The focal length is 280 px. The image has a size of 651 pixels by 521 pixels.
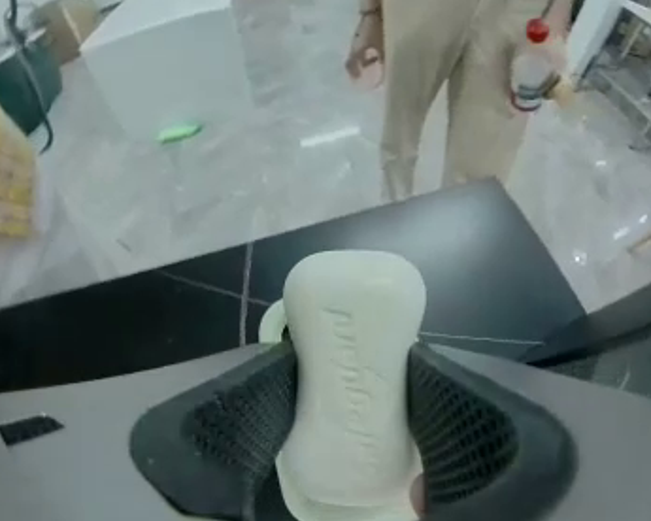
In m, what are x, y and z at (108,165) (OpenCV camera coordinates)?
(-1.108, -0.431, 1.219)

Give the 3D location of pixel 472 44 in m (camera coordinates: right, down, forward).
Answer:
(0.261, -0.377, 0.376)

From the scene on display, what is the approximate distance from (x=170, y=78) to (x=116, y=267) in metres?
0.83

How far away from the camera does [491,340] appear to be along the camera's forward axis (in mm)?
172

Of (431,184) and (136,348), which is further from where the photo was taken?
(431,184)

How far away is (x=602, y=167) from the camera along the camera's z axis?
1.24m

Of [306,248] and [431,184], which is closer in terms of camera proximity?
[306,248]

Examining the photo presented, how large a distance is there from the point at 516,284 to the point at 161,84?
4.801 feet

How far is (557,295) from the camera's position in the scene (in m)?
0.18

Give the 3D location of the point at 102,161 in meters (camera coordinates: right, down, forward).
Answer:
(-1.164, -0.458, 1.233)

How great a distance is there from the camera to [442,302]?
0.19 metres

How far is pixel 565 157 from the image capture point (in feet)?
4.17

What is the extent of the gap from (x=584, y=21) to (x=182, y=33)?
297.7cm

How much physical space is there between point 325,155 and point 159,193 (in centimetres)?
74.7

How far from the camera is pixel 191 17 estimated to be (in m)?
0.84

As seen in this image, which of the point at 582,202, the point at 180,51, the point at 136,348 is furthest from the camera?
the point at 582,202

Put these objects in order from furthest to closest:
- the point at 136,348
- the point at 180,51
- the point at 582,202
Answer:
the point at 582,202 > the point at 180,51 > the point at 136,348

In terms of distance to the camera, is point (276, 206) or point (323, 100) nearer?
point (276, 206)

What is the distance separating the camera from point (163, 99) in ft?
3.63

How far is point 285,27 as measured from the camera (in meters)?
1.83

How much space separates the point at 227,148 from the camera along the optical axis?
1224 mm

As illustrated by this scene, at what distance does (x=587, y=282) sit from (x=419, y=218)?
1.31m

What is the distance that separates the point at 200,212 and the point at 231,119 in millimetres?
564
